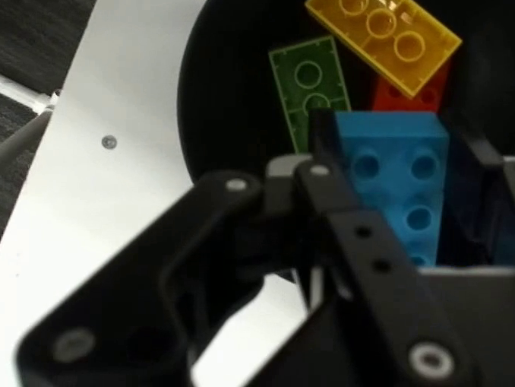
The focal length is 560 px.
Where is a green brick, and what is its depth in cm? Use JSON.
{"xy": [311, 90], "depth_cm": 26.7}
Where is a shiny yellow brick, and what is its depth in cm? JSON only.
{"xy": [383, 22], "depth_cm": 24.1}
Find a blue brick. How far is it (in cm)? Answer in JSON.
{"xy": [394, 144], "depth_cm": 16.1}
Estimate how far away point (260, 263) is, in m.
0.120
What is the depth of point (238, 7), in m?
0.236
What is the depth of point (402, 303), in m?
0.077
